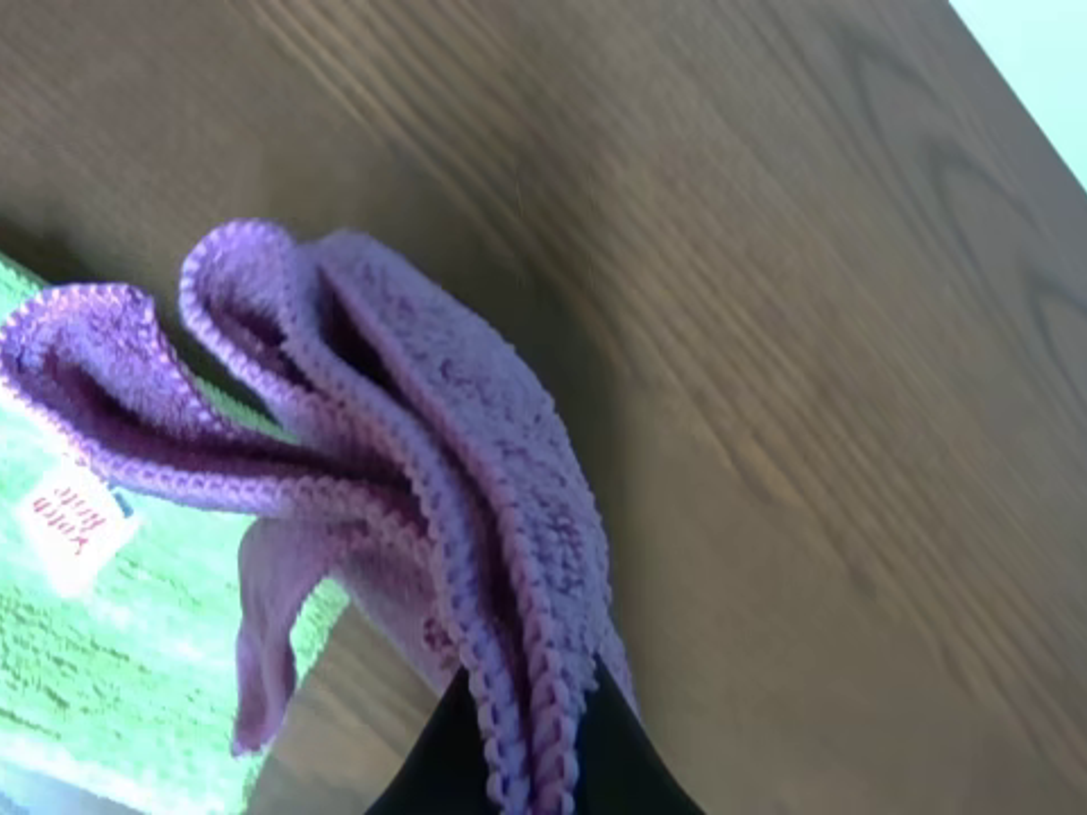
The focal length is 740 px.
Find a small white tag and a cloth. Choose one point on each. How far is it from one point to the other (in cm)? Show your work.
Small white tag: pixel (78, 524), depth ≈ 19.4 cm
Cloth: pixel (84, 687), depth ≈ 19.5 cm
Offset in the image plane ≈ 4.4 cm
Depth offset = 19.5 - 19.4 = 0.1 cm
Distance = √(offset in the image plane² + depth offset²) = √(4.4² + 0.1²) = 4.4 cm
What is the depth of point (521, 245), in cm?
30.9
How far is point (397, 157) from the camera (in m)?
0.290
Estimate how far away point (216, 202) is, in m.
0.258
